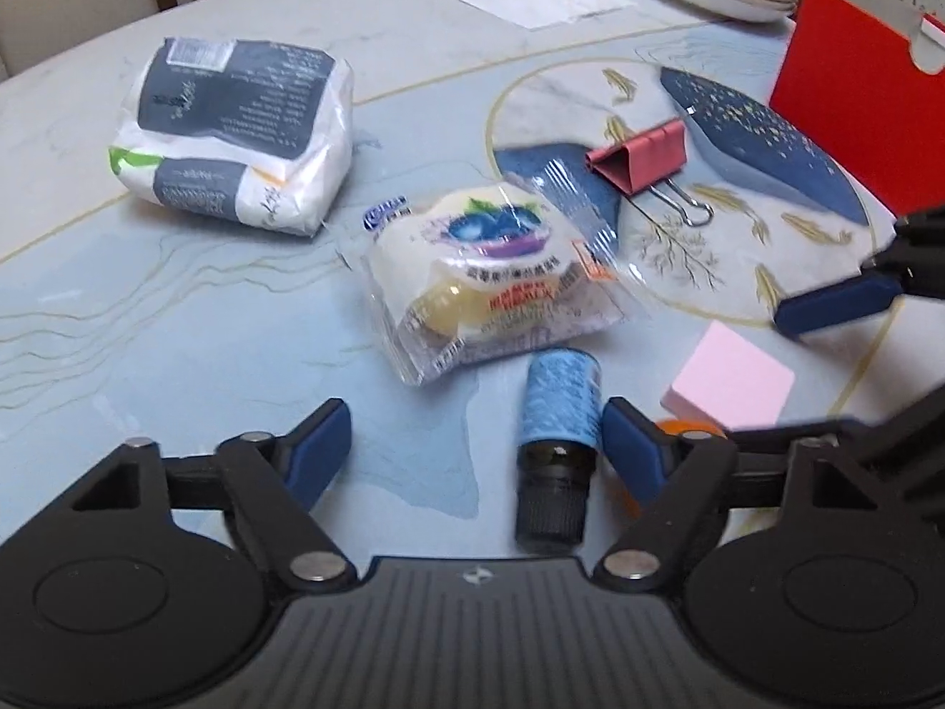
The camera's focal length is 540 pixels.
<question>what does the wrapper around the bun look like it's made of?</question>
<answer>clear printed plastic</answer>
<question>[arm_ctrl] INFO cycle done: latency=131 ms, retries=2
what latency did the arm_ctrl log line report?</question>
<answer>131 ms</answer>
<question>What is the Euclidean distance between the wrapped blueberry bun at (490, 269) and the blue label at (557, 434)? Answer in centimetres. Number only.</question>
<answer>5.4</answer>
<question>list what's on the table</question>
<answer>A tissue-style packet, a wrapped bun, a binder clip, a small dark bottle, a pink block, an orange object and a red box.</answer>
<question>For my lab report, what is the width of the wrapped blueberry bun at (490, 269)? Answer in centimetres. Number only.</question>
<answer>7.5</answer>
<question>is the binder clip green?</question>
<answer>no, it's pinkish red</answer>
